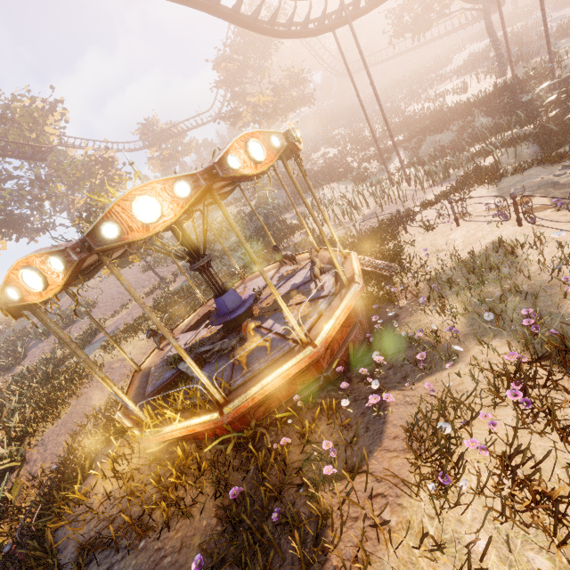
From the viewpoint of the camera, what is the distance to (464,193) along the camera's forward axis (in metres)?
10.9

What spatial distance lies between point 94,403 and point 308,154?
37.1m

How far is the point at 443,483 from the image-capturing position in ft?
11.0

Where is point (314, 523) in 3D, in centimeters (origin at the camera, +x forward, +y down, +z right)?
(371, 310, 39)

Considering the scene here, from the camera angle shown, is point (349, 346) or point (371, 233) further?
point (371, 233)

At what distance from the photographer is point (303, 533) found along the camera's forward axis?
3479 millimetres

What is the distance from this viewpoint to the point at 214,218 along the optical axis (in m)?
34.2

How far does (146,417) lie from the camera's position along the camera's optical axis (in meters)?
5.82

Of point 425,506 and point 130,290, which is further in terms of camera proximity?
point 130,290

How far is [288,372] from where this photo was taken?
5.23 metres

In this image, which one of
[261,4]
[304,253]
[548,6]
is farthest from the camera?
[548,6]

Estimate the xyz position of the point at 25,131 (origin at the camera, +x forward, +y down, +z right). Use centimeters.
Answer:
(2722, -1467, -2479)

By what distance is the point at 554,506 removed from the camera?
9.57 ft

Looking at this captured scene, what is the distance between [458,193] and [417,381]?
861 cm

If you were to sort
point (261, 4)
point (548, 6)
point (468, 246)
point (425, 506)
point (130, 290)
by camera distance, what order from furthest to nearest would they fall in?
1. point (548, 6)
2. point (261, 4)
3. point (468, 246)
4. point (130, 290)
5. point (425, 506)

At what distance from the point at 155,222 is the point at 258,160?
1.96m

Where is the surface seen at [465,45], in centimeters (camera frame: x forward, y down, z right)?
(4819, -4043, 3049)

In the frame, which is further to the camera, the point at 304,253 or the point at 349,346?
the point at 304,253

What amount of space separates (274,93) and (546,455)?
111 feet

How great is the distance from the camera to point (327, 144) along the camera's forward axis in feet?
122

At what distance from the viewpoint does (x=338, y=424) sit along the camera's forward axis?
474cm

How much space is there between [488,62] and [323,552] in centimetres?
4854

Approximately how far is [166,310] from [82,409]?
583cm
